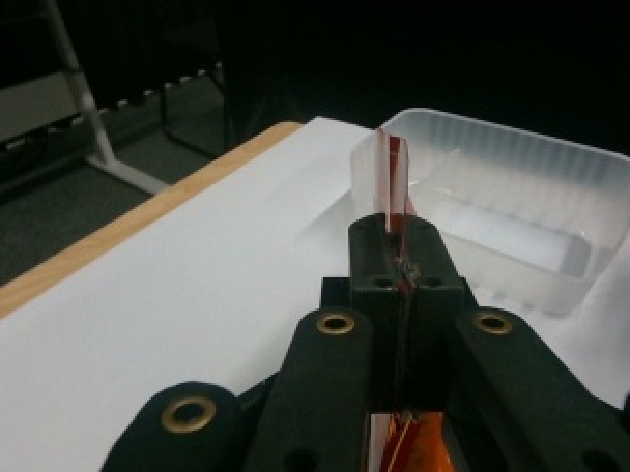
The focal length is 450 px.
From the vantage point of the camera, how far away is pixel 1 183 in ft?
6.081

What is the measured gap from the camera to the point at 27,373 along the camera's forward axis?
1.162ft

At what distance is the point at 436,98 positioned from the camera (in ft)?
4.336

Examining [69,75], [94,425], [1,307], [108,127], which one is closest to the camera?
[94,425]

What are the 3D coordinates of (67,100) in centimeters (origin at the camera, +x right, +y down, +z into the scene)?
(-88.8, -48.9, 168.0)

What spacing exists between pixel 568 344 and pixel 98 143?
182.3 cm

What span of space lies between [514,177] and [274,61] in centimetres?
122.6

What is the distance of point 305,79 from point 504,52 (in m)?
0.665

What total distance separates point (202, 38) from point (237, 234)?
1.507 metres

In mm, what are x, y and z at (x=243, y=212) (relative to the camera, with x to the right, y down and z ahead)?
(-78, -26, 506)

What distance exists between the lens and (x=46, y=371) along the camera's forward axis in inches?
13.94

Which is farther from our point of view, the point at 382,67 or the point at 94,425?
the point at 382,67

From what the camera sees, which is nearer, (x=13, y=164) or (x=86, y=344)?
(x=86, y=344)

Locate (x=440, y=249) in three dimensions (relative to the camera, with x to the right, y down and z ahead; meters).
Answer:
(0.026, 0.003, 0.091)

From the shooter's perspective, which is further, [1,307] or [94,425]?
[1,307]

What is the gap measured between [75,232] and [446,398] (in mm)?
1715

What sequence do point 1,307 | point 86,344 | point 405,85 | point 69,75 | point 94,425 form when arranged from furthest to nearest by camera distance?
point 69,75
point 405,85
point 1,307
point 86,344
point 94,425

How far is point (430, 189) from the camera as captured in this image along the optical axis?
1.445 ft

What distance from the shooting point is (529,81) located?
3.652 ft

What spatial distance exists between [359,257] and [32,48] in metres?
2.103

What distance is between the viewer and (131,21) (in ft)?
7.461

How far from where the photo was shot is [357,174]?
1.403 ft

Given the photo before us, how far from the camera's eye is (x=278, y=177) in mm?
563
